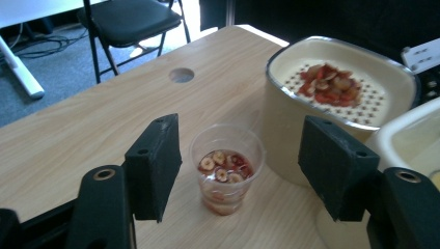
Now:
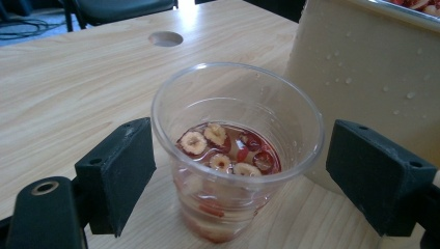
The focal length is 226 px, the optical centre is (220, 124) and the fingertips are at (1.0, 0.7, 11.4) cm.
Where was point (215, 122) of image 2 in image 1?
[218, 150]
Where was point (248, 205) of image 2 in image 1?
[236, 193]
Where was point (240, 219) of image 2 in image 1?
[233, 201]
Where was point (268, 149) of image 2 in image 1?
[247, 164]
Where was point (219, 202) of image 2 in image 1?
[222, 193]
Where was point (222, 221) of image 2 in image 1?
[224, 203]
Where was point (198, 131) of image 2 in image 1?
[210, 156]
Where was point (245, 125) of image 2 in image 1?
[234, 149]
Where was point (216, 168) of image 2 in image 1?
[219, 177]
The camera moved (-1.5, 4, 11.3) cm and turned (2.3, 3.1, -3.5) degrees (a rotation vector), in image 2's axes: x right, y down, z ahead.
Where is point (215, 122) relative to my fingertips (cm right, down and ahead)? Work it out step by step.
In image 1: (218, 150)
Lens distortion: small
Corrected for the turn = (218, 150) rotated by (-2.3, -3.1, 3.5) degrees = (204, 159)
Disparity in y = 159 - 122 = 37 px
Pixels from centre = 159 - 124 = 35 px
Depth = (focal length * move down - pixels from centre * move ahead) / disparity = (226 * 4 - 35 * 11.3) / 37 = (904 - 395.5) / 37 = 508.5 / 37 = 13.7 cm
Right of the camera = (x - centre x) * depth / focal length = (215 - 220) * 13.7 / 226 = -0.3 cm
Down from the camera = (y - centre y) * depth / focal length = (122 - 124) * 13.7 / 226 = -0.1 cm
From the fingertips = (right, down, depth) - fingertips = (-0.3, -0.1, 13.7) - (1.0, 0.7, 11.4) = (-1.3, -0.8, 2.3) cm
If I closed now, would that point be between the fingertips? no
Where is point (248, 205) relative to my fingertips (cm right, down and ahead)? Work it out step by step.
In image 1: (236, 193)
Lens distortion: small
Corrected for the turn = (236, 193) rotated by (-2.3, -3.1, 3.5) degrees = (219, 203)
Disparity in x = 219 - 248 = -29 px
Pixels from centre = 219 - 220 = -1 px
Depth = (focal length * move right - pixels from centre * move ahead) / disparity = (226 * (-1.5) - (-1) * 11.3) / (-29) = (-339 - (-11.3)) / (-29) = -327.7 / (-29) = 11.3 cm
Right of the camera = (x - centre x) * depth / focal length = (248 - 220) * 11.3 / 226 = 1.4 cm
Down from the camera = (y - centre y) * depth / focal length = (205 - 124) * 11.3 / 226 = 4.1 cm
From the fingertips = (right, down, depth) - fingertips = (1.4, 4.1, 11.3) - (1.0, 0.7, 11.4) = (0.4, 3.4, -0.1) cm
If I closed now, would that point be between the fingertips? no
